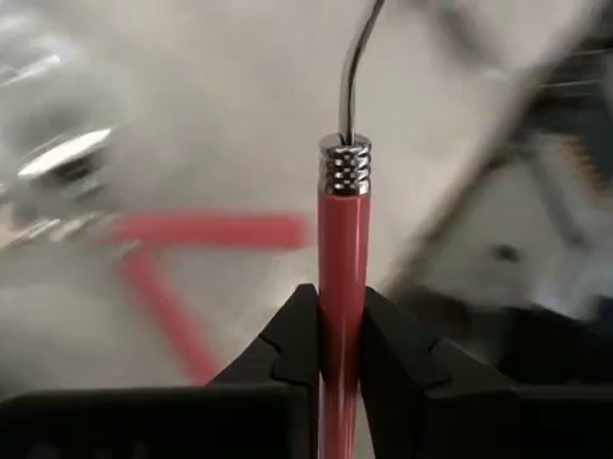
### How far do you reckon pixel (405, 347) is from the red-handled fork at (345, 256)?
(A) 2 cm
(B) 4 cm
(A)

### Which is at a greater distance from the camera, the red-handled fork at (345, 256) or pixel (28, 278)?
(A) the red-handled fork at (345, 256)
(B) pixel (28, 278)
(B)

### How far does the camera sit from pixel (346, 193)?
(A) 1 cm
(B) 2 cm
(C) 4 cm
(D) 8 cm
(D)

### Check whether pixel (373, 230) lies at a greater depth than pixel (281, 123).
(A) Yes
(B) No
(A)

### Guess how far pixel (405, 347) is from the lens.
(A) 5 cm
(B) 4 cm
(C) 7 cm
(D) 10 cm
(C)

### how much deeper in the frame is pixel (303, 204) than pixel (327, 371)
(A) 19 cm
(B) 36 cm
(A)

